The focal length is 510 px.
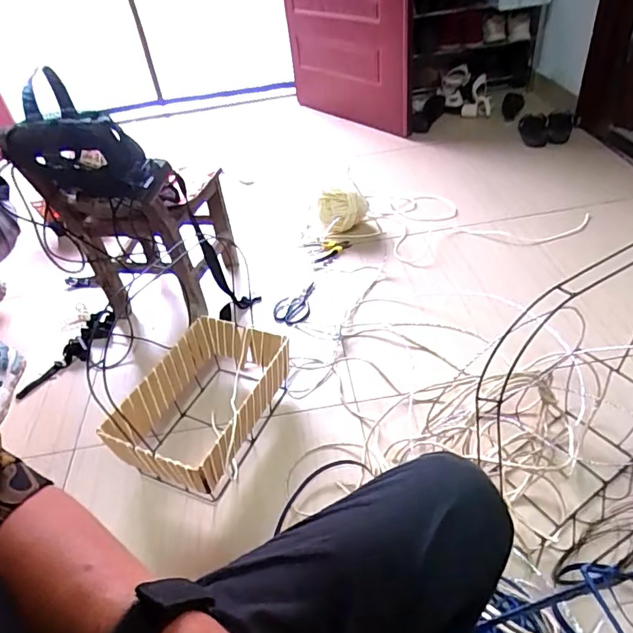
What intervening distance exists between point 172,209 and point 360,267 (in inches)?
21.49

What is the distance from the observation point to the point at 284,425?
1.070 meters

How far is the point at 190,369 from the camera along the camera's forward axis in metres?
1.123

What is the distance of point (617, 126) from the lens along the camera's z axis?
2.023 metres

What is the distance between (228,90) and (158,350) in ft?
5.989

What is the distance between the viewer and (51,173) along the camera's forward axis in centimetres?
105.1

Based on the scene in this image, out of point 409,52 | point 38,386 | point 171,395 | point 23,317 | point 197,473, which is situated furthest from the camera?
point 409,52

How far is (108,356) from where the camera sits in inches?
50.82

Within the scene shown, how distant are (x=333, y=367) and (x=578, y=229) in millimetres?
876

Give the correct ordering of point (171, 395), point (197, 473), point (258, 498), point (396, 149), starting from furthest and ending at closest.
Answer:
1. point (396, 149)
2. point (171, 395)
3. point (258, 498)
4. point (197, 473)

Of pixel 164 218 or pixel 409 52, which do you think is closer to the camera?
pixel 164 218

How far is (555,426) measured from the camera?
38.93 inches

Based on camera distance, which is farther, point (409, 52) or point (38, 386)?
point (409, 52)

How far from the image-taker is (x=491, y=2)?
2.105 metres

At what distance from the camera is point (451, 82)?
6.962ft

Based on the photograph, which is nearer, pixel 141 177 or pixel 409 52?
pixel 141 177

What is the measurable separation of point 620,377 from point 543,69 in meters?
1.888

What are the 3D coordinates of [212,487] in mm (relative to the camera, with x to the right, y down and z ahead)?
(-181, 296, 882)

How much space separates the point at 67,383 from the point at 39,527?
106.4 cm

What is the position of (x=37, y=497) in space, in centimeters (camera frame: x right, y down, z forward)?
(-16.3, 10.6, 30.0)

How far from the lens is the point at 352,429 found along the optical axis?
1.028 metres

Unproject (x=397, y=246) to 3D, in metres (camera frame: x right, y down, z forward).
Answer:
(0.235, -0.203, 1.473)

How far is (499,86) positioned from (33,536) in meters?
2.529
